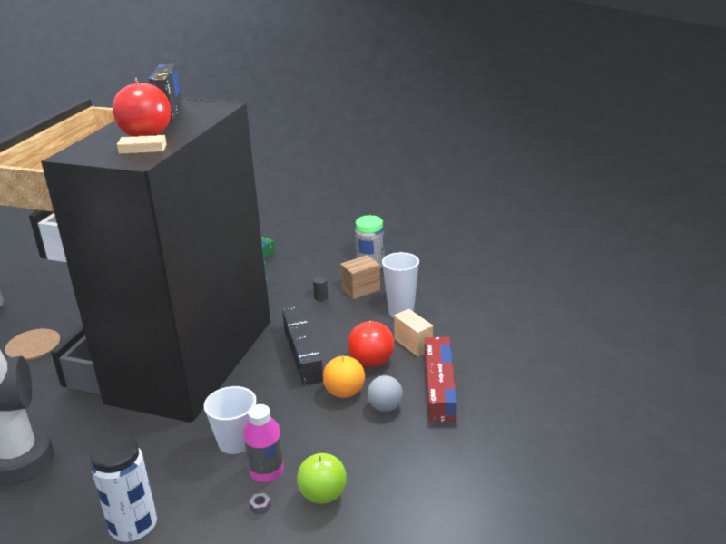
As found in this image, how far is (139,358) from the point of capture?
47.97 inches

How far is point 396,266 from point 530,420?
0.414 metres

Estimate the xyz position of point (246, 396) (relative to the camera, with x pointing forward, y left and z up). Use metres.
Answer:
(1.201, 0.180, -0.193)

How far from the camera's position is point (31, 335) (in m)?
1.482

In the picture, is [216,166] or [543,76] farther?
[543,76]

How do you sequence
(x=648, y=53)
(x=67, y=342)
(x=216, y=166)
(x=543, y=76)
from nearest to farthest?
(x=216, y=166), (x=67, y=342), (x=543, y=76), (x=648, y=53)

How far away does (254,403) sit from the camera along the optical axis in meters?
1.169

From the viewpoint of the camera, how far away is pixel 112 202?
3.545 feet

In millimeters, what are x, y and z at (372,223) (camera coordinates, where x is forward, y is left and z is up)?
(1615, -20, 101)

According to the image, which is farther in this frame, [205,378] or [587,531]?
[205,378]

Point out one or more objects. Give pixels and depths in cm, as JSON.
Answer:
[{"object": "cylinder", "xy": [320, 288], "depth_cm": 154.7}, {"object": "jar", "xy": [370, 238], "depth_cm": 161.3}]

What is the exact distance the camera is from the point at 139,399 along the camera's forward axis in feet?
4.153

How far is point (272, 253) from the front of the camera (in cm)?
174.7

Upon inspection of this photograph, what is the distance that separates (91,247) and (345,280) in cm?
56.7

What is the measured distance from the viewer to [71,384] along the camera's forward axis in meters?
1.325

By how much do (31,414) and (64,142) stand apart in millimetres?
458

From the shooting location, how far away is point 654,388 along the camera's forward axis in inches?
50.70

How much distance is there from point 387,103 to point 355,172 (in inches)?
24.17
